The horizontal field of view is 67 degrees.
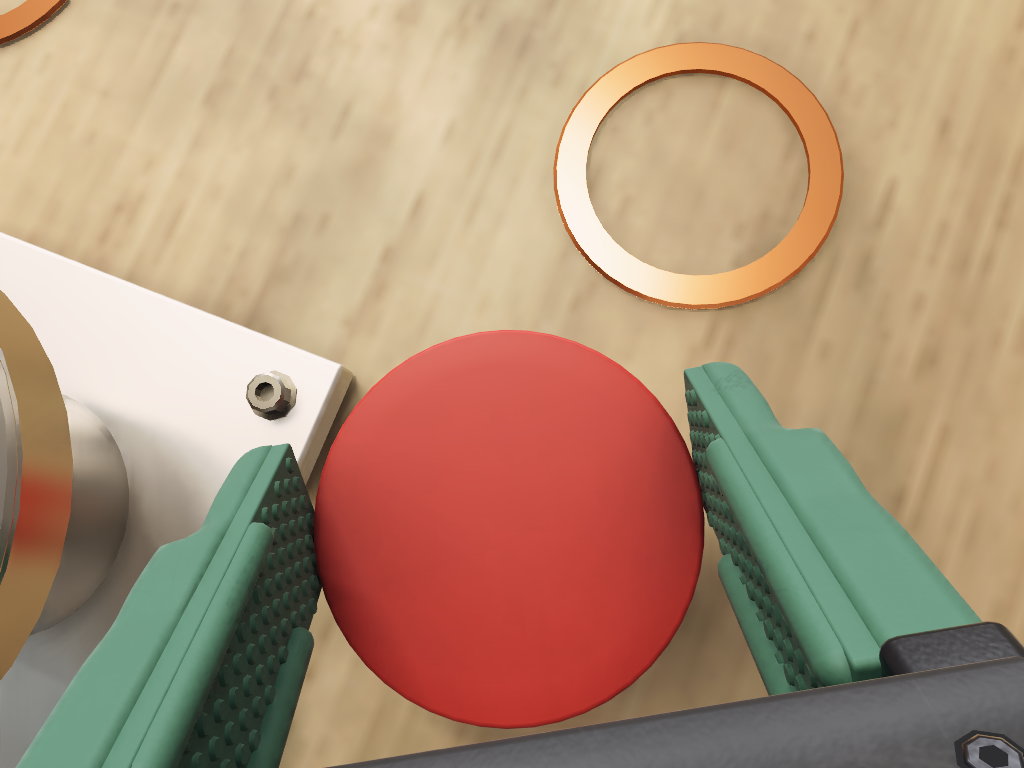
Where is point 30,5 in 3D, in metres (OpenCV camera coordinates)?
(-0.157, -0.123, 0.254)

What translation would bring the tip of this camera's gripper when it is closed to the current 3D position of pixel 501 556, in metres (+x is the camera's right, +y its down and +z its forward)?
(0.001, 0.016, -0.008)

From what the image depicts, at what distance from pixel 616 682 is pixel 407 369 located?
70mm

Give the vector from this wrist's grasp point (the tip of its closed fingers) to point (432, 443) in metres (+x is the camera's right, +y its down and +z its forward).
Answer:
(-0.013, -0.005, -0.003)

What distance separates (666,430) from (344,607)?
0.226ft

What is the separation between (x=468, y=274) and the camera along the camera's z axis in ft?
0.743

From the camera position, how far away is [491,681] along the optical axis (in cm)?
14.1

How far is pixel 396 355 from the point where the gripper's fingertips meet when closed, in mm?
81

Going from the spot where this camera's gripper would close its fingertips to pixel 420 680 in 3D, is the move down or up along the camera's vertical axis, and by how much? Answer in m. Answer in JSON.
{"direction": "down", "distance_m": 0.038}

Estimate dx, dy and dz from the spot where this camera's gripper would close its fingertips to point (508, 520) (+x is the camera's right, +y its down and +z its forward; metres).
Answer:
(0.002, 0.009, -0.007)

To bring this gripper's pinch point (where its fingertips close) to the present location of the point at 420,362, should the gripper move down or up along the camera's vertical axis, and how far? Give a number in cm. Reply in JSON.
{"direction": "up", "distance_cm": 2.1}

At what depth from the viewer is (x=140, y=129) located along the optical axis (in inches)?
9.63

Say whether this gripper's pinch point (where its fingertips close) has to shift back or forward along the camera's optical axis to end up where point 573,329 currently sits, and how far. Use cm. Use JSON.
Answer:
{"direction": "forward", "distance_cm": 6.8}

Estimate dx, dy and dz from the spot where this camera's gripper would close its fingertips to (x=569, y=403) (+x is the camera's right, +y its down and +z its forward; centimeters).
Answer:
(1.4, -1.3, -0.4)

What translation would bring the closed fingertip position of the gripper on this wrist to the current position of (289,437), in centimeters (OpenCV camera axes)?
(-5.7, -0.2, 5.7)

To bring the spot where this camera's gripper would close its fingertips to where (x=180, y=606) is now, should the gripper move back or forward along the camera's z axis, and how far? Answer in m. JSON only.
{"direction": "back", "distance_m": 0.047}

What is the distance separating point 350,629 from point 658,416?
0.070m

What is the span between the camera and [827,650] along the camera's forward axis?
0.079 m

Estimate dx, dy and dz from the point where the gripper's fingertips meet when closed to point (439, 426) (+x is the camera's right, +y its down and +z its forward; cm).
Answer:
(-1.1, -0.8, -0.2)

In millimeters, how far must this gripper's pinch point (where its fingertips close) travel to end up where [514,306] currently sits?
81
